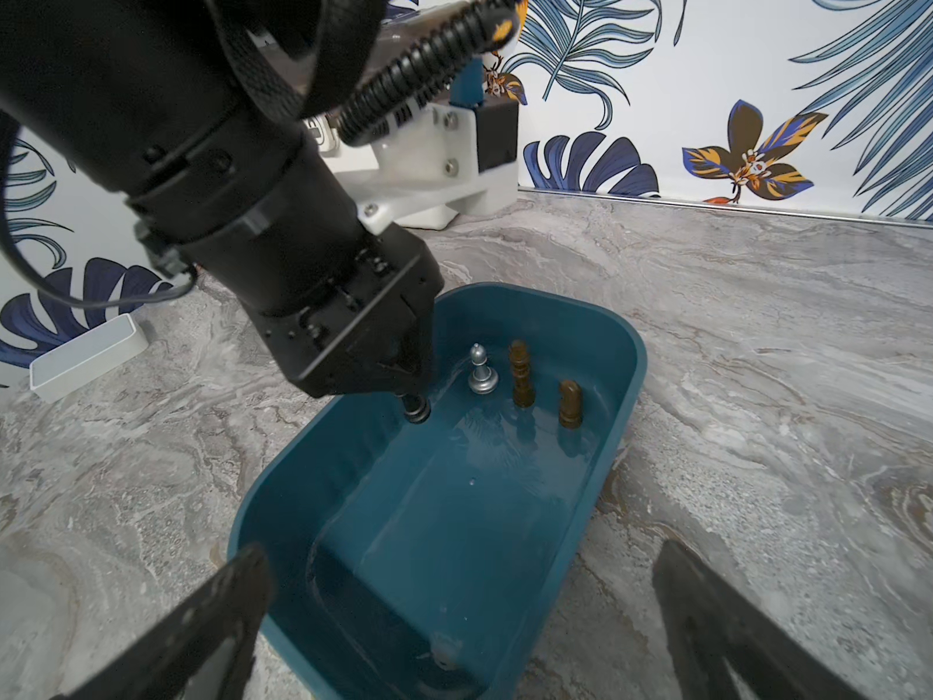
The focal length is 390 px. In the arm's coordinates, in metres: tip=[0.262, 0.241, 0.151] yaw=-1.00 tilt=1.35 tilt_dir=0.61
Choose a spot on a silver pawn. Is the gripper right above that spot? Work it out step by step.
Silver pawn: pixel (486, 377)
Spot straight below the gripper: (502, 665)
Offset right in the picture ≈ -0.007 m
Offset up in the picture ≈ 0.186 m
Picture right, in the arm's axes = (cos(yaw), sin(yaw)) = (cos(-1.00), sin(-1.00)) = (0.540, -0.841)
Picture up, in the arm's axes = (-sin(yaw), cos(yaw)) = (0.841, 0.540)
Move = offset right × picture right + offset up × picture up = -0.007 × (0.540, -0.841) + 0.186 × (0.841, 0.540) = (0.153, 0.106) m
Target = tip + move = (0.262, 0.241) + (0.153, 0.106) = (0.415, 0.347) m
Distance to move = √(0.153² + 0.106²) = 0.186 m
Lined up (within 0.02 m)? 0.186 ≥ 0.02, so no
